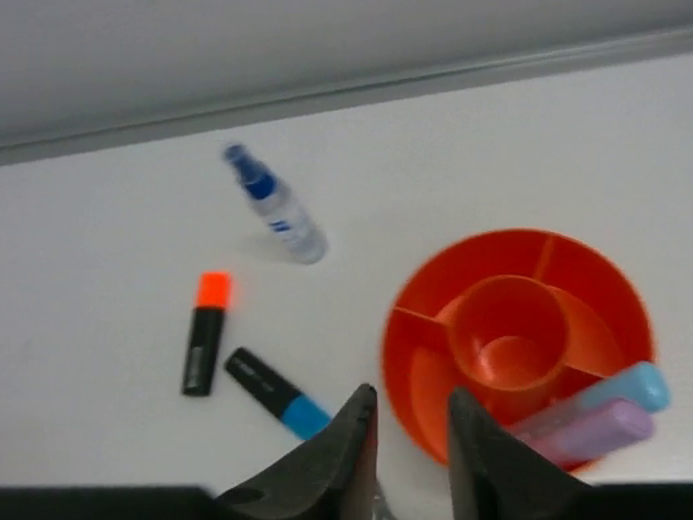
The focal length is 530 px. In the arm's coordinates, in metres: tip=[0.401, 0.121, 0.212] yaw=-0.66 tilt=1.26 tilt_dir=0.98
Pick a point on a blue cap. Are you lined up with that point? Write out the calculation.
Blue cap: pixel (256, 179)
Where the gripper would land if lowered straight down: (489, 482)
Offset right in the picture ≈ -0.133 m
Offset up in the picture ≈ 0.187 m
Picture right, in the arm's axes = (cos(yaw), sin(yaw)) = (cos(-0.66), sin(-0.66)) = (0.790, -0.613)
Picture up, in the arm's axes = (-sin(yaw), cos(yaw)) = (0.613, 0.790)
Move = offset right × picture right + offset up × picture up = -0.133 × (0.790, -0.613) + 0.187 × (0.613, 0.790) = (0.010, 0.229) m
New position = tip + move = (0.401, 0.121) + (0.010, 0.229) = (0.411, 0.350) m
Distance to move = √(0.010² + 0.229²) = 0.229 m
Lined up (within 0.02 m)? 0.229 ≥ 0.02, so no
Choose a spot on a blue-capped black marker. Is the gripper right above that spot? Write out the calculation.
Blue-capped black marker: pixel (283, 399)
Where the gripper would land if lowered straight down: (489, 482)
Offset right in the picture ≈ -0.145 m
Offset up in the picture ≈ 0.061 m
Picture right, in the arm's axes = (cos(yaw), sin(yaw)) = (cos(-0.66), sin(-0.66)) = (0.790, -0.613)
Picture up, in the arm's axes = (-sin(yaw), cos(yaw)) = (0.613, 0.790)
Move = offset right × picture right + offset up × picture up = -0.145 × (0.790, -0.613) + 0.061 × (0.613, 0.790) = (-0.077, 0.137) m
New position = tip + move = (0.401, 0.121) + (-0.077, 0.137) = (0.324, 0.258) m
Distance to move = √((-0.077)² + 0.137²) = 0.157 m
Lined up (within 0.02 m)? 0.157 ≥ 0.02, so no
